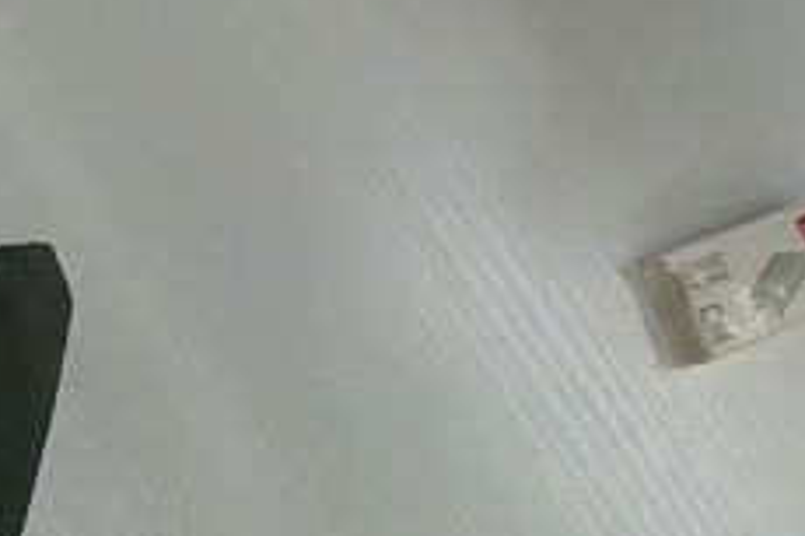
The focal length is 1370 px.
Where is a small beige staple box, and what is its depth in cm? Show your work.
Pixel: (782, 271)
Edges: (738, 228), (777, 329)
Span in the image = √((777 − 738)² + (329 − 228)²) = 108 px
Physical span ≈ 2.8 cm
Distance from the camera = focal length × physical span / span in the image = 1370 × 2.8 / 108 = 35.5 cm
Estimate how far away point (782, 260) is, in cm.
36.6
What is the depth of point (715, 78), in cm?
39.3
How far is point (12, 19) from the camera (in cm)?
34.3
